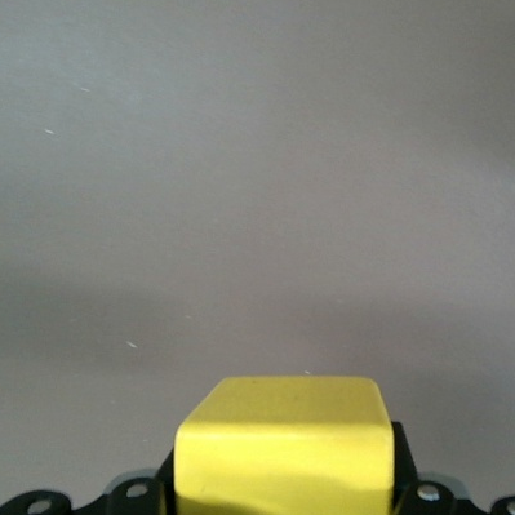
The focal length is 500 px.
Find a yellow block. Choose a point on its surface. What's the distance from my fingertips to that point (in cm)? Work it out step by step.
Where the fingertips would meet: at (299, 448), depth: about 16.4 cm
Yellow block: at (284, 457), depth: about 10.9 cm
Forward = object depth - fingertip depth = 10.9 - 16.4 = -5.5 cm
Right of the fingertips: about 0.0 cm
Down from the fingertips: about -1.8 cm
Straight-line distance = sqrt(forward^2 + right^2 + down^2) = sqrt((-5.5)^2 + 0.0^2 + (-1.8)^2) = 5.8 cm
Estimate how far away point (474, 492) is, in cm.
37.1
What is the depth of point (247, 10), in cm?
30.9
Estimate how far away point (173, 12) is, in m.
0.305
